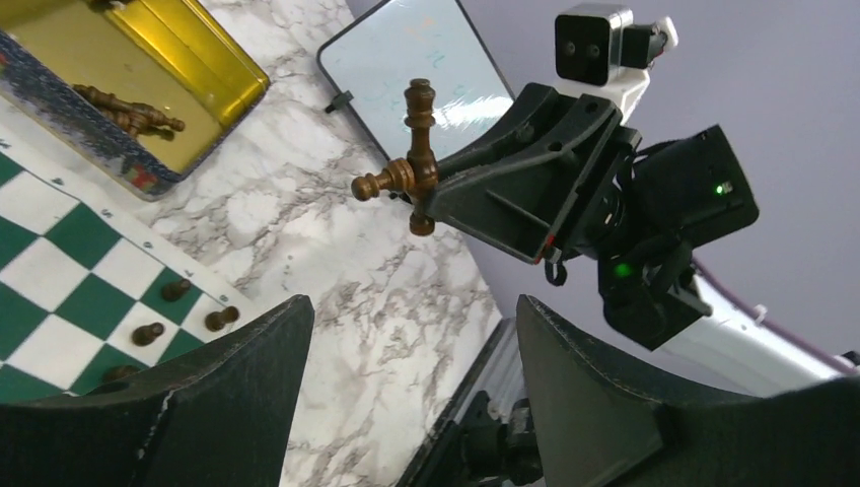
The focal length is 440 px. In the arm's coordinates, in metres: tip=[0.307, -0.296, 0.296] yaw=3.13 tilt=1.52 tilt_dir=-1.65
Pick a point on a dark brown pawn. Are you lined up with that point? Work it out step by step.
Dark brown pawn: at (144, 335)
Spot straight below the gripper: (97, 428)
Gap right in the image ≈ 0.001 m
Gap up in the image ≈ 0.063 m
Image right, in the arm's axes = (cos(yaw), sin(yaw)) = (cos(3.13), sin(3.13)) = (-1.000, 0.012)
Image up, in the arm's axes = (-sin(yaw), cos(yaw)) = (-0.012, -1.000)
Move = gap right * image right + gap up * image up = 0.001 * (-1.000, 0.012) + 0.063 * (-0.012, -1.000) = (-0.002, -0.063) m
Target = tip + move = (0.307, -0.296) + (-0.002, -0.063) = (0.305, -0.359) m
Distance to move = sqrt((-0.002)^2 + (-0.063)^2) = 0.063 m
Lined up (within 0.02 m)? 0.063 >= 0.02, so no
